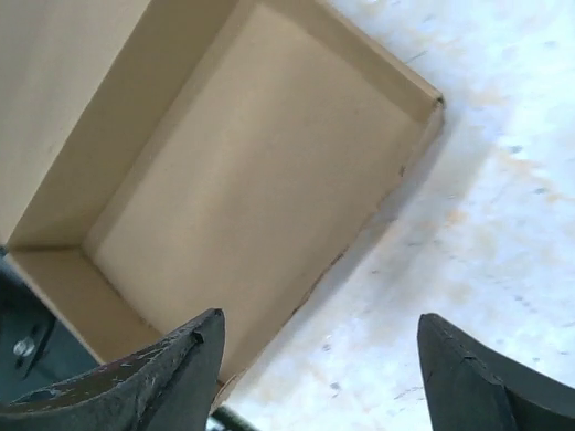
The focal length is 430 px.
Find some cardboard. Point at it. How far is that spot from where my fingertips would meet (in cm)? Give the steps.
Where the fingertips would meet: at (316, 327), depth ≈ 14.9 cm
Cardboard: at (247, 129), depth ≈ 32.0 cm
Forward = object depth − fingertip depth = 32.0 − 14.9 = 17.1 cm
Right of the fingertips ≈ -5.6 cm
Down from the fingertips ≈ -12.3 cm
Total distance = √(forward² + right² + down²) = √(17.1² + (-5.6)² + (-12.3)²) = 21.8 cm
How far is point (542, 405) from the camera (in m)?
0.07
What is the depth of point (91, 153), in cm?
31.4
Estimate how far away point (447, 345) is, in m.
0.12
